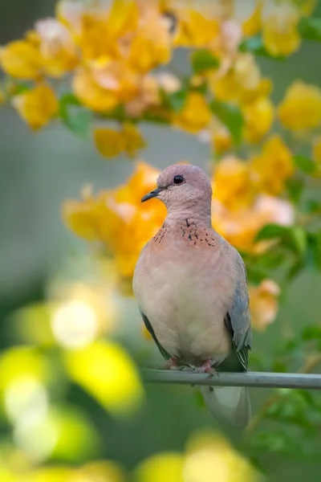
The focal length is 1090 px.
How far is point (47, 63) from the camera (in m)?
1.253
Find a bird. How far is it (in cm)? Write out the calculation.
Position in the image: (195, 292)
Endpoints: (168, 166), (229, 426)
Size in the image = √((229 - 168)² + (426 - 166)²) = 267 px
Actual size ≈ 23.5 cm
Depth = focal length · actual size / size in the image = 1090 · 23.5 / 267 = 95.9 cm
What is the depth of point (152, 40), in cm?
120.3
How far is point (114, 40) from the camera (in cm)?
125.0
